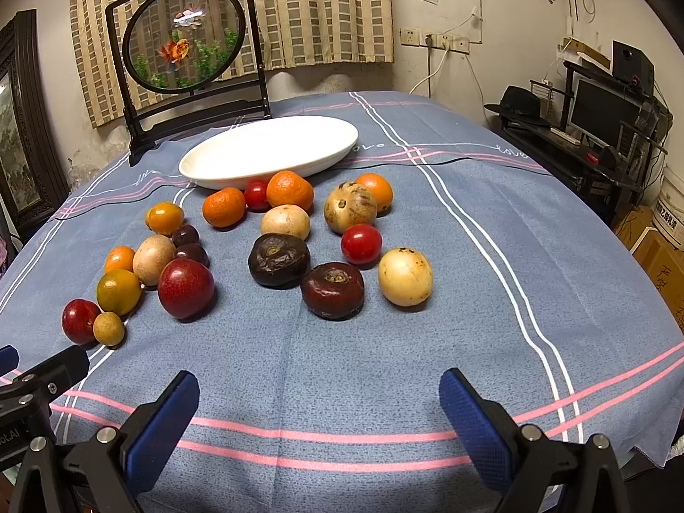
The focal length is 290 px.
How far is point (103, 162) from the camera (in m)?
1.151
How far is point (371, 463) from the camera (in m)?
0.111
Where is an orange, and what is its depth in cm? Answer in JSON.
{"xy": [288, 189], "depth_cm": 24.9}
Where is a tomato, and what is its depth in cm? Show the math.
Pixel: (361, 240)
Edges: (361, 223), (361, 264)
Apparent size = 264 - 223 = 41 px
Actual size ≈ 3.0 cm
Distance from the camera = focal length * actual size / apparent size = 290 * 3.0 / 41 = 21.2 cm
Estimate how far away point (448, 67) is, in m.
0.945
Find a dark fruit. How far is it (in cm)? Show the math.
Pixel: (333, 286)
Edges: (302, 296), (363, 286)
Apparent size = sqrt((363 - 302)^2 + (296 - 286)^2) = 62 px
Actual size ≈ 3.9 cm
Distance from the camera = focal length * actual size / apparent size = 290 * 3.9 / 62 = 18.2 cm
